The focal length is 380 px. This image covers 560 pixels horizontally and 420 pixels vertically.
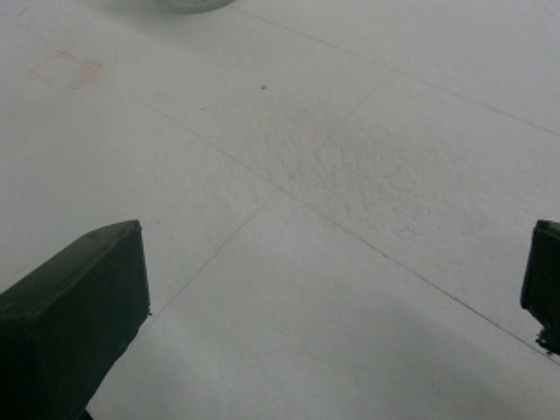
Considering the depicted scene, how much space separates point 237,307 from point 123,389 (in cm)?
4.8

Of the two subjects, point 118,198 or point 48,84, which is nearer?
point 118,198

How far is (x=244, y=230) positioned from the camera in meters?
0.163

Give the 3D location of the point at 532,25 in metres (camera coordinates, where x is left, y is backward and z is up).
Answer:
(-0.140, -0.202, 0.102)

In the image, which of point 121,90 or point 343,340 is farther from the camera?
point 121,90

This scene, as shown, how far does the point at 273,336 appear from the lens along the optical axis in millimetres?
138

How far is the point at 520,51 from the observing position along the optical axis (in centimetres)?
19.3

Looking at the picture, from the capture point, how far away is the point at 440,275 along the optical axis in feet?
0.457

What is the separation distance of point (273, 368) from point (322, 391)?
0.060 feet

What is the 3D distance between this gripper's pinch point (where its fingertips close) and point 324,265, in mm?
40

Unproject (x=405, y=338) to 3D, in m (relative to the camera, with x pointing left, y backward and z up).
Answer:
(-0.044, -0.130, -0.045)

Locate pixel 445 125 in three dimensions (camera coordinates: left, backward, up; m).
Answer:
(-0.078, -0.175, 0.040)

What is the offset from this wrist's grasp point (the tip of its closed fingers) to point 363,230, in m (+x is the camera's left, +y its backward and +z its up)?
(-0.020, -0.042, -0.002)

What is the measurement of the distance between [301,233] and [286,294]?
27 millimetres

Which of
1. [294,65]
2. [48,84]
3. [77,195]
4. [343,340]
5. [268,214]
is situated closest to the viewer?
[343,340]

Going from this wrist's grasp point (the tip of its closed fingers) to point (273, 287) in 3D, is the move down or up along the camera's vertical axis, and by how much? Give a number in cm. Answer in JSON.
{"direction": "down", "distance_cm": 2.4}

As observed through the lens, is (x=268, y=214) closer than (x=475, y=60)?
Yes

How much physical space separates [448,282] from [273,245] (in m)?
0.069

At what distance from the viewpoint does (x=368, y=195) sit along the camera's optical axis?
0.162m

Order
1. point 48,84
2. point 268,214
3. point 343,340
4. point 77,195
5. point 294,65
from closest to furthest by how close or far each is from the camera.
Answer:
point 343,340
point 268,214
point 77,195
point 294,65
point 48,84

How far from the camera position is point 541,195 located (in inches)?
5.88

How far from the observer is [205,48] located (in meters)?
0.233

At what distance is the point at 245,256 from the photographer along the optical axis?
0.156m

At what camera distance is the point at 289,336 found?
0.137 meters

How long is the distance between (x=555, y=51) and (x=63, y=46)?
0.295 metres

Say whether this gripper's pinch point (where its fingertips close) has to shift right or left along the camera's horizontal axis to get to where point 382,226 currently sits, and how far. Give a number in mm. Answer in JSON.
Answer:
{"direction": "right", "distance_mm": 27}

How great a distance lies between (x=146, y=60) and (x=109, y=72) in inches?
0.91
